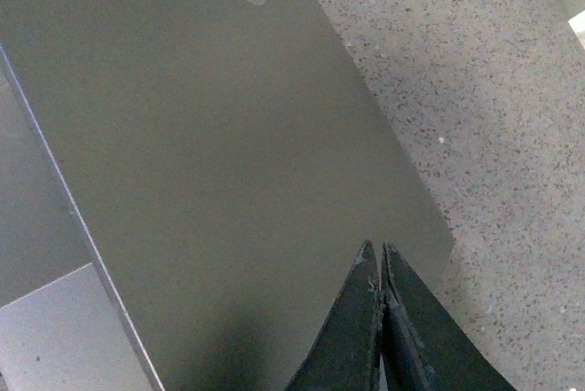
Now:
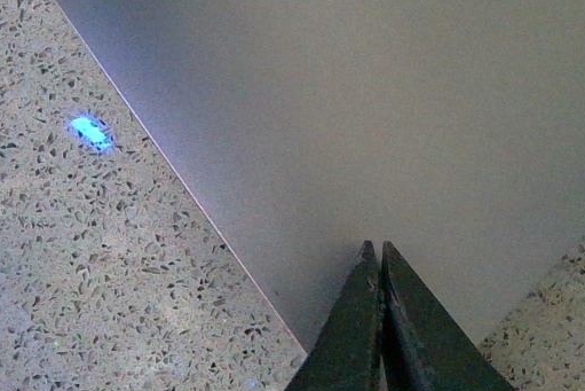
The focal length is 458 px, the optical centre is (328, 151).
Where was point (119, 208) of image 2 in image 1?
out of view
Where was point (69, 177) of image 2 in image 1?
out of view
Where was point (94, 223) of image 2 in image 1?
out of view
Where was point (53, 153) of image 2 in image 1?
out of view
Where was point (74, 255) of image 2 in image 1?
out of view
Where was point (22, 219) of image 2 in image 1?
out of view
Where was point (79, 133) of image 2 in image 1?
out of view
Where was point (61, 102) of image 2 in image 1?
out of view
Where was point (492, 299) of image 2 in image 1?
out of view
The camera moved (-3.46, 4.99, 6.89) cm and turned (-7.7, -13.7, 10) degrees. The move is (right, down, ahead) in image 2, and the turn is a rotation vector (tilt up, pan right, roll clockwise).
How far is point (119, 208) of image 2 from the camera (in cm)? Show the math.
In image 1: out of view, so can't triangulate
Depth by eye ≈ 14.9 cm
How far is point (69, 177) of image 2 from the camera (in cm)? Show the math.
In image 1: out of view, so can't triangulate
Depth by eye ≈ 15.0 cm
